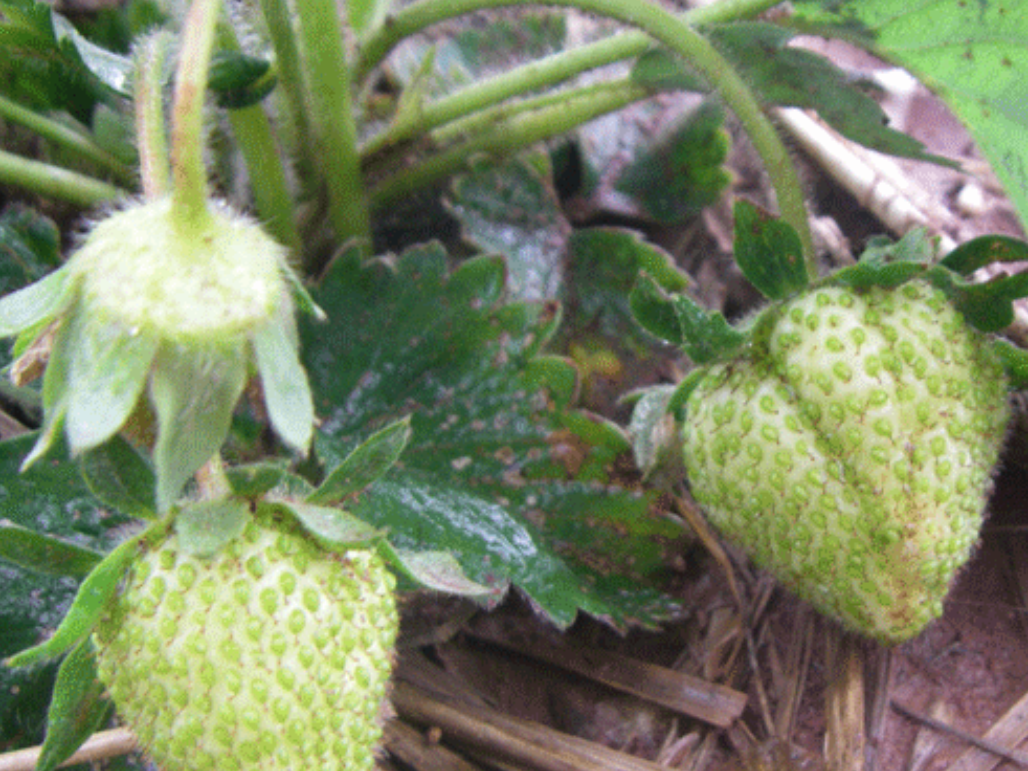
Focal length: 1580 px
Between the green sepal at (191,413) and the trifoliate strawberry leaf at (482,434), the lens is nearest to the green sepal.
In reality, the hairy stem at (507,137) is 4 mm wide.
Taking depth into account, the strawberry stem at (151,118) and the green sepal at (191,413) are 25 mm apart.
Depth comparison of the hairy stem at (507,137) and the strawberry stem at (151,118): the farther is the hairy stem.
